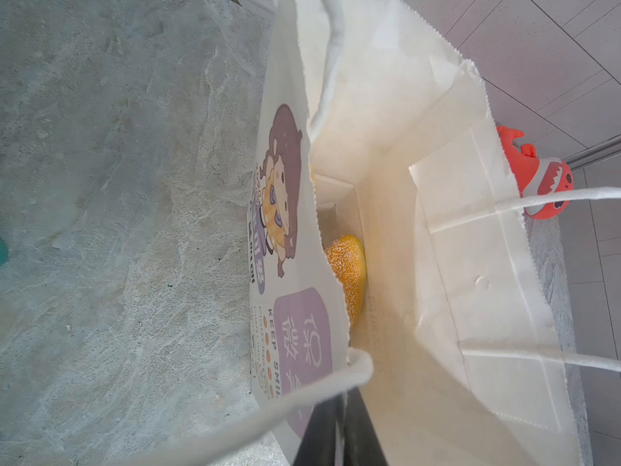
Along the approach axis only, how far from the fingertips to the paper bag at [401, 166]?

Around 18.2 cm

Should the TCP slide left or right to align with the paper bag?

Right

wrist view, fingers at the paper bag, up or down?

Up

